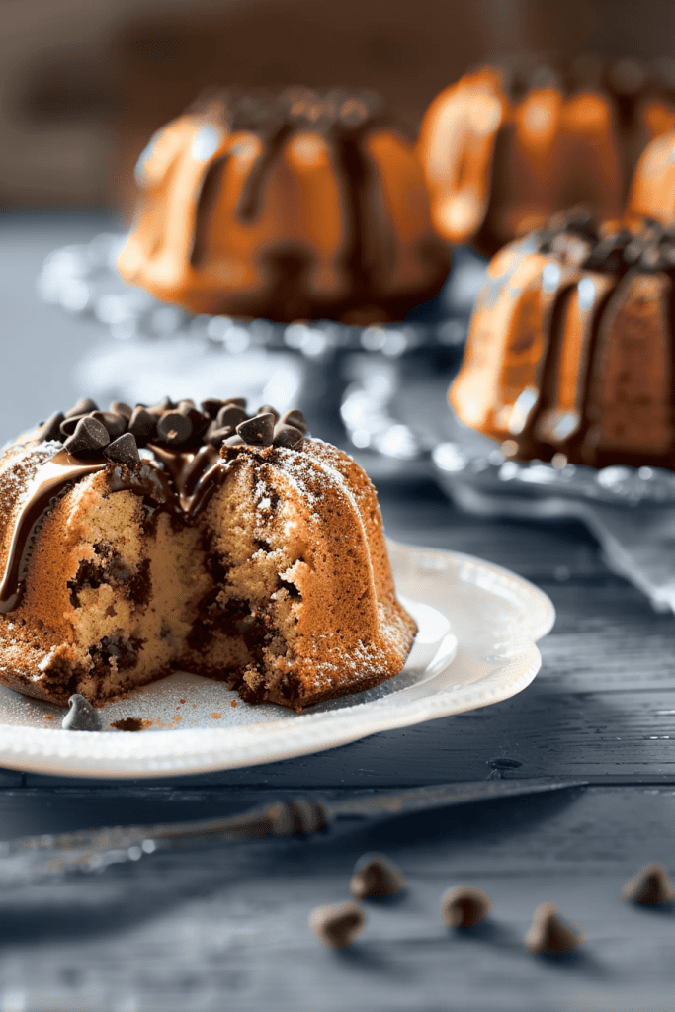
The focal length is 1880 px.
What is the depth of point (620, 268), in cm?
48.5
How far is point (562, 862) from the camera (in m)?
0.363
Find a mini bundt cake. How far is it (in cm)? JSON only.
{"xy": [285, 210], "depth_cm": 56.4}
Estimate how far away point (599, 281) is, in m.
0.484
